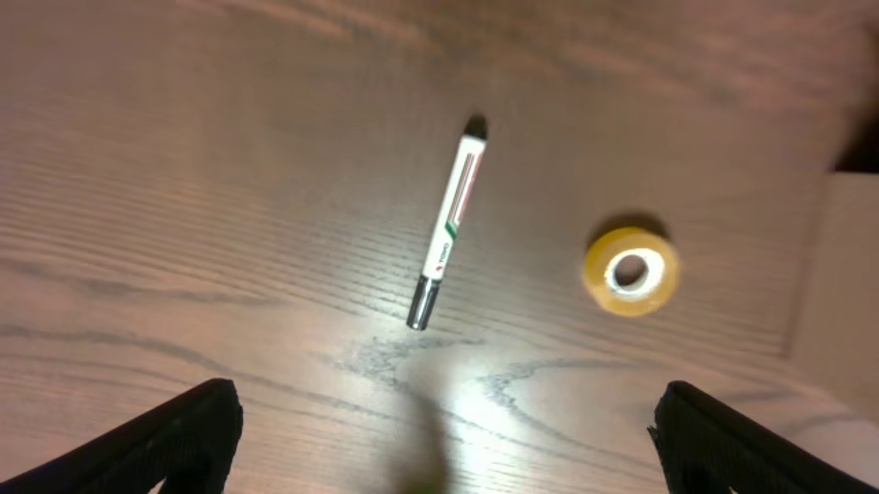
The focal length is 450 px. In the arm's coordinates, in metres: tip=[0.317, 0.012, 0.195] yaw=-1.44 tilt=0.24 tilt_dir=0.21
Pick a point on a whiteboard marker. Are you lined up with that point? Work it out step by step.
Whiteboard marker: pixel (471, 148)
Where the gripper would land: (446, 236)
Gap right in the picture ≈ 0.015 m
Gap up in the picture ≈ 0.053 m
Picture right, in the arm's axes = (cos(yaw), sin(yaw)) = (cos(-1.44), sin(-1.44)) = (0.130, -0.991)
Picture up, in the arm's axes = (-sin(yaw), cos(yaw)) = (0.991, 0.130)
Move = gap right × picture right + gap up × picture up = 0.015 × (0.130, -0.991) + 0.053 × (0.991, 0.130) = (0.054, -0.008) m
Target = tip + move = (0.317, 0.012) + (0.054, -0.008) = (0.371, 0.004) m
Length of the move = √(0.054² + (-0.008)²) = 0.055 m
Lined up (within 0.02 m)? 0.055 ≥ 0.02, so no
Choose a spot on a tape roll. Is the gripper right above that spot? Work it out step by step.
Tape roll: pixel (633, 299)
Where the gripper would land: (446, 236)
Gap right in the picture ≈ 0.120 m
Gap up in the picture ≈ -0.039 m
Picture right, in the arm's axes = (cos(yaw), sin(yaw)) = (cos(-1.44), sin(-1.44)) = (0.130, -0.991)
Picture up, in the arm's axes = (-sin(yaw), cos(yaw)) = (0.991, 0.130)
Move = gap right × picture right + gap up × picture up = 0.120 × (0.130, -0.991) + (-0.039) × (0.991, 0.130) = (-0.023, -0.124) m
Target = tip + move = (0.317, 0.012) + (-0.023, -0.124) = (0.294, -0.112) m
Length of the move = √((-0.023)² + (-0.124)²) = 0.126 m
Lined up (within 0.02 m)? 0.126 ≥ 0.02, so no
